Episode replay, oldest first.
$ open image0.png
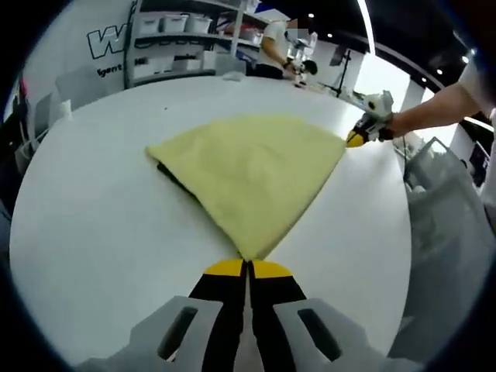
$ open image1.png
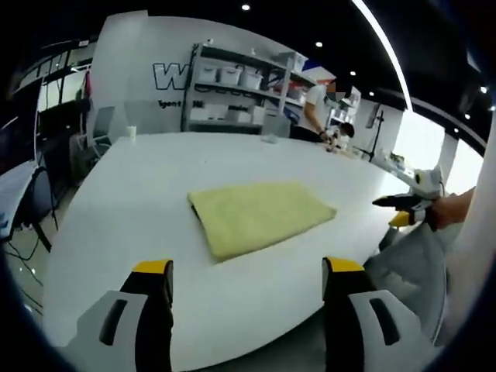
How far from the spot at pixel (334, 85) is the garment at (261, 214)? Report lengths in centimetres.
184.2 cm

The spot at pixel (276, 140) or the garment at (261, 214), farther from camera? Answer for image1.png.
Farther: the spot at pixel (276, 140)

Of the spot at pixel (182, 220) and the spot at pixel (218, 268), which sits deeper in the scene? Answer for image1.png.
The spot at pixel (182, 220) is the more distant one.

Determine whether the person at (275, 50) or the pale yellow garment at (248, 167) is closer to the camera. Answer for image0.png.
That would be the pale yellow garment.

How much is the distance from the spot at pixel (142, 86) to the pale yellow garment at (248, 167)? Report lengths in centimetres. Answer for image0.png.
They're about 86.5 cm apart.

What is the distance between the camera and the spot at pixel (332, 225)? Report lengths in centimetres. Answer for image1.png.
Roughly 39.3 cm from the viewpoint.

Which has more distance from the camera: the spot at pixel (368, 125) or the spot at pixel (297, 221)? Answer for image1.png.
That would be the spot at pixel (368, 125).

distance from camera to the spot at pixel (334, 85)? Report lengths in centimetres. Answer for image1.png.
Roughly 144.0 cm from the viewpoint.

